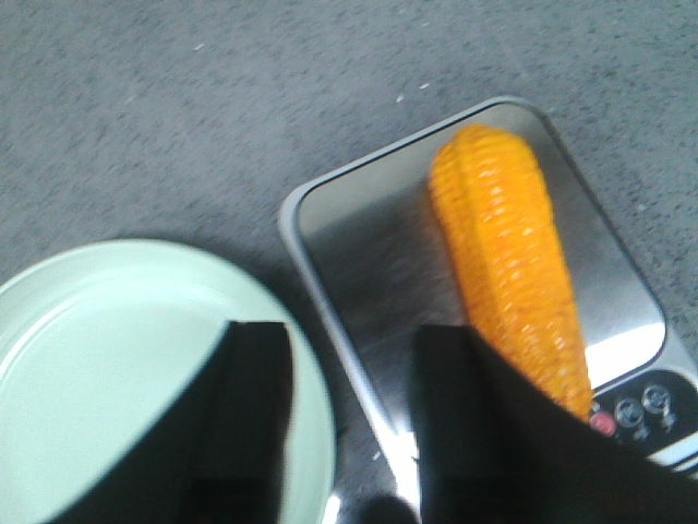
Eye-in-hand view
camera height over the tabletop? The camera is at 276mm.
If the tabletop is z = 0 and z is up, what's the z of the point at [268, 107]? It's 0mm up.
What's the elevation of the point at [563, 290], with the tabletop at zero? Its height is 69mm.
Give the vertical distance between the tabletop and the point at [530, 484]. It's 196mm up.
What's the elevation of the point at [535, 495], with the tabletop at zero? Its height is 197mm.
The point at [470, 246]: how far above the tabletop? Its height is 62mm.
